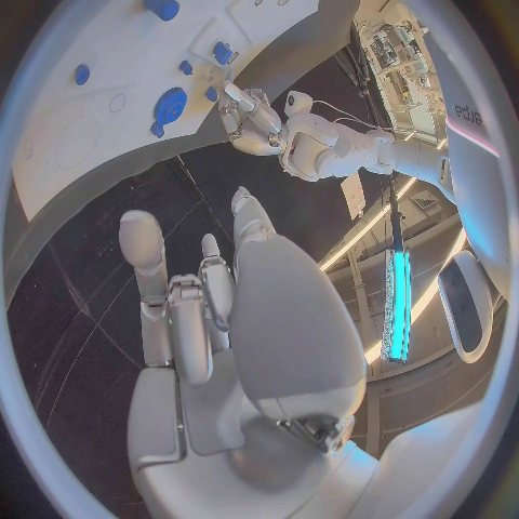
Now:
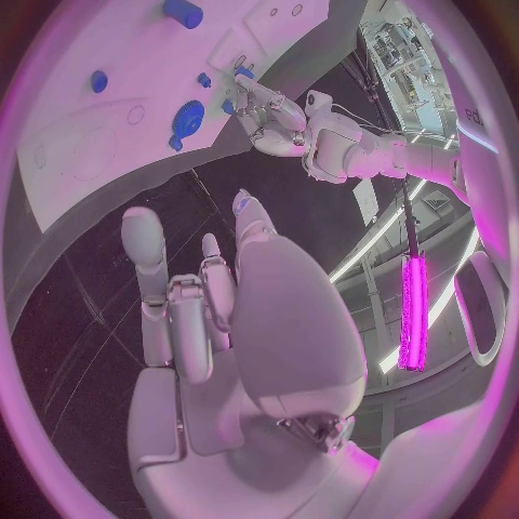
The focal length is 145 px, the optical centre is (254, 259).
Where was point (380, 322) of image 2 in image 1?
[365, 315]
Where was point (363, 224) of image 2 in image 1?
[350, 218]
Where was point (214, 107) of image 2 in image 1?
[197, 94]
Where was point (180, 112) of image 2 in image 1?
[161, 99]
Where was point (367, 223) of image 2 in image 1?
[353, 217]
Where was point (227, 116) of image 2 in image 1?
[211, 103]
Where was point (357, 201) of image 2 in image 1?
[344, 195]
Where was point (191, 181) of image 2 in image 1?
[177, 168]
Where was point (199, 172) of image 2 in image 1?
[184, 159]
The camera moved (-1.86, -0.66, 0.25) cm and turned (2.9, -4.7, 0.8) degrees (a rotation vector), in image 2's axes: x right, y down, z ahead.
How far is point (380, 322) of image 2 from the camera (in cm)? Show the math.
In image 1: (365, 315)
Lens distortion: too large to triangulate
Depth by eye ≈ 168.7 cm
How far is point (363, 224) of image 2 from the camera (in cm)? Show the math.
In image 1: (350, 218)
Lens distortion: too large to triangulate
Depth by eye ≈ 105.0 cm
